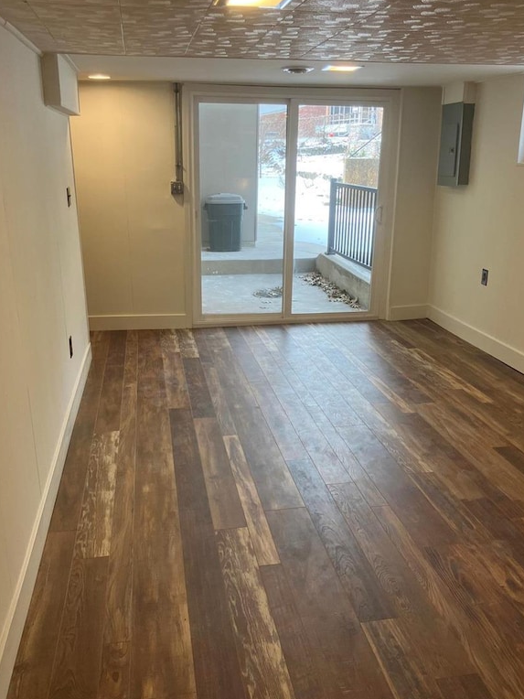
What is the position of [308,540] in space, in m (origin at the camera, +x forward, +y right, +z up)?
(2.38, 0.19, -0.77)

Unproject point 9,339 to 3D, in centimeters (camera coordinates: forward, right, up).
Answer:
(204, -88, 3)

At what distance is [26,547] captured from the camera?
2.09 meters

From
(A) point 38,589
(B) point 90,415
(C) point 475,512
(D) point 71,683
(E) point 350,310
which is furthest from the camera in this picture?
(E) point 350,310

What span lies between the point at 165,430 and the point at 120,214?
7.76 feet

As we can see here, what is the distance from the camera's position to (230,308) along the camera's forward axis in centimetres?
544

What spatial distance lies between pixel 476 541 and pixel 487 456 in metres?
0.76

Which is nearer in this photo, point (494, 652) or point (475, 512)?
point (494, 652)

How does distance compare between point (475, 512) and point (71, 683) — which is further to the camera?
point (475, 512)

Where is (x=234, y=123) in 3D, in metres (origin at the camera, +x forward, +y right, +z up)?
(4.93, -0.23, 1.92)

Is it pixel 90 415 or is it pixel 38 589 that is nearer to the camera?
pixel 38 589

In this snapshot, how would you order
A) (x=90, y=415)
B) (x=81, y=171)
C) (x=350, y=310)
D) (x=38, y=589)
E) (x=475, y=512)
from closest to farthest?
(x=38, y=589) → (x=475, y=512) → (x=90, y=415) → (x=81, y=171) → (x=350, y=310)

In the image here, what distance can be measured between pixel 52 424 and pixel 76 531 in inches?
22.2

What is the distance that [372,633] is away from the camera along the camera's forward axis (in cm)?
193

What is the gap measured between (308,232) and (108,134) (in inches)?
77.3

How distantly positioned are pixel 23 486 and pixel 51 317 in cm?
107

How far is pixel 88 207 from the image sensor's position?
4881mm

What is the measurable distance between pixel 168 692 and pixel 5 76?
2.19 meters

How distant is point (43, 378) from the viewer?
262 centimetres

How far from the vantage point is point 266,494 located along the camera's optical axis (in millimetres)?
2704

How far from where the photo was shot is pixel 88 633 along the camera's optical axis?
1923 mm

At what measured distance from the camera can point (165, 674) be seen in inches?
70.1

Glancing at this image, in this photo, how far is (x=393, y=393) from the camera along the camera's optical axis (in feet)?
12.6
